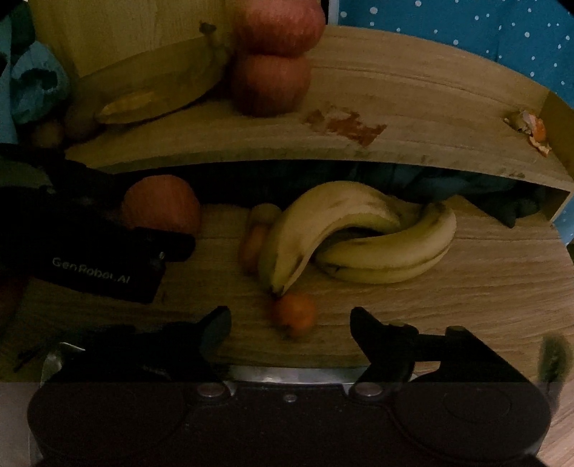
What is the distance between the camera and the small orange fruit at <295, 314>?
155 mm

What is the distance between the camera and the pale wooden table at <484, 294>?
180 mm

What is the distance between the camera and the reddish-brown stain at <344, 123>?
196 mm

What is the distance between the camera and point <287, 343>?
171 mm

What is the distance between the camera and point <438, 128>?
196 mm

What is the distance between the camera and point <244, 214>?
235 mm

